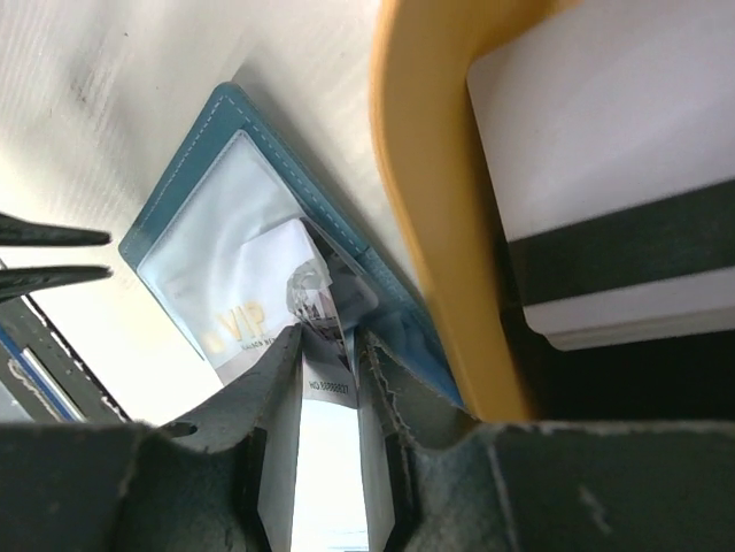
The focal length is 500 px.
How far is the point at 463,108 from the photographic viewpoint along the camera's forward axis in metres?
0.094

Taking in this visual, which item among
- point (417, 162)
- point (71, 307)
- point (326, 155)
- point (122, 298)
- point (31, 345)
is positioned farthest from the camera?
point (31, 345)

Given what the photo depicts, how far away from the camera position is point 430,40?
2.98 inches

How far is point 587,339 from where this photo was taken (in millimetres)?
92

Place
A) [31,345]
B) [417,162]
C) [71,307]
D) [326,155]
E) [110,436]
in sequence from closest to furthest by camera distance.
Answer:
[110,436] < [417,162] < [326,155] < [71,307] < [31,345]

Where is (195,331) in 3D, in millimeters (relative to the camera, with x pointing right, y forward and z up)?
(-65, 183, -21)

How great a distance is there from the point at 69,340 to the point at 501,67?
26.3cm

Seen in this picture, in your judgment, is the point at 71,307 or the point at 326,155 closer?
the point at 326,155

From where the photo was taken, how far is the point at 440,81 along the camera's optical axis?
8.4 cm

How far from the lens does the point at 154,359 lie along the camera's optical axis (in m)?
0.225

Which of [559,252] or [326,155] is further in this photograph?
[326,155]

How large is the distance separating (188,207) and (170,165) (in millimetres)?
15

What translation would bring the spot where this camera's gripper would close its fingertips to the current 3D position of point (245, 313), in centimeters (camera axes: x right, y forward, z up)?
(-2.9, 1.4, 0.5)

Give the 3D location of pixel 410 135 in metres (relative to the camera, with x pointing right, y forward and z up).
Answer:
(0.007, 0.080, 0.022)

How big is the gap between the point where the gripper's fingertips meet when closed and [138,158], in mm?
92

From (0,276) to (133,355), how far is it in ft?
0.320

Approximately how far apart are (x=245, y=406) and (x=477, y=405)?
0.041 meters

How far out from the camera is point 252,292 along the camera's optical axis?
0.514ft

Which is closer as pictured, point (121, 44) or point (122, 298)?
point (121, 44)

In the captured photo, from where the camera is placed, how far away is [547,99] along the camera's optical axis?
8.8 centimetres

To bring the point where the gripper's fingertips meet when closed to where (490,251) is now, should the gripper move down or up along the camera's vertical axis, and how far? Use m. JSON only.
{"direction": "up", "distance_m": 0.022}

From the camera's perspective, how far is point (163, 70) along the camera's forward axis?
0.477 ft

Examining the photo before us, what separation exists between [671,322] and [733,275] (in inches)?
0.44

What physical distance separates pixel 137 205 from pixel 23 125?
0.212 feet

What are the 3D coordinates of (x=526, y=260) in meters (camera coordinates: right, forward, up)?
(0.029, 0.094, 0.003)

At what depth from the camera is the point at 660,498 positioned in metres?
0.032

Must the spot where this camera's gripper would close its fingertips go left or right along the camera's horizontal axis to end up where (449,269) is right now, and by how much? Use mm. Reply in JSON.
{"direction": "right", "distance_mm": 26}
